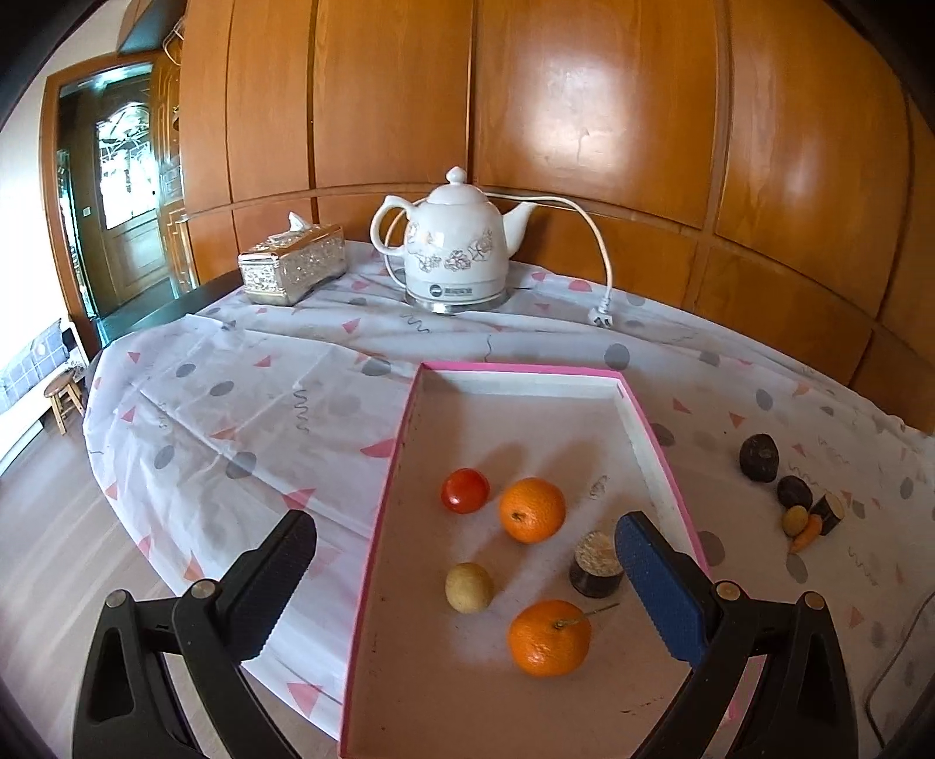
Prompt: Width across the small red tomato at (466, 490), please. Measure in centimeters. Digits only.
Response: 2.8

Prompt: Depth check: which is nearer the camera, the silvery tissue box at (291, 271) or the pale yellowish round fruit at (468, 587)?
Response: pale yellowish round fruit

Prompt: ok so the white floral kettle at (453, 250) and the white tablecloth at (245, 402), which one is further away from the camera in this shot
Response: white floral kettle

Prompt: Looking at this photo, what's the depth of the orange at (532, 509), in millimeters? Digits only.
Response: 191

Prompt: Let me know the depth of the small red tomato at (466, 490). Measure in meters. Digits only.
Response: 0.216

